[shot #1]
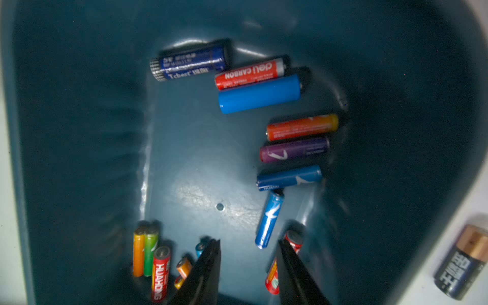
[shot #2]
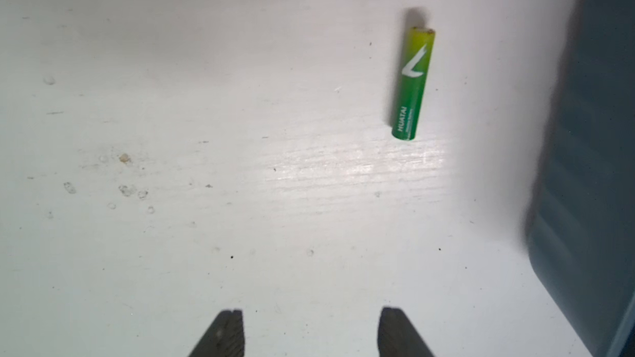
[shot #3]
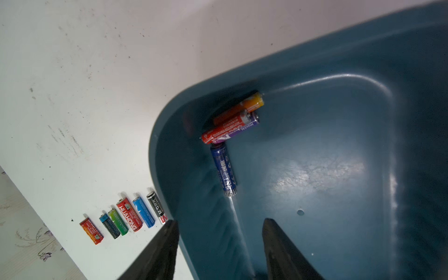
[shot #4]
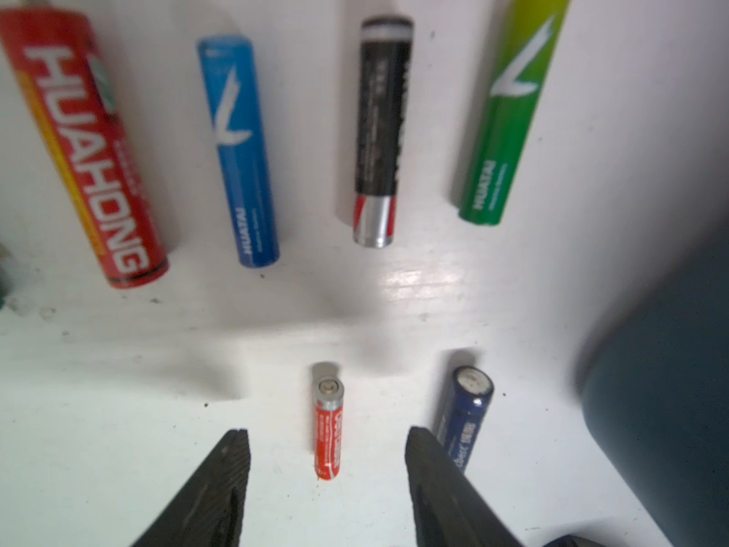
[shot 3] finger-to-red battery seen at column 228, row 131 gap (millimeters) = 65
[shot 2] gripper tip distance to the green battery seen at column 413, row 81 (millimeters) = 87
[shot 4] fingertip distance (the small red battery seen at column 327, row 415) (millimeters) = 9
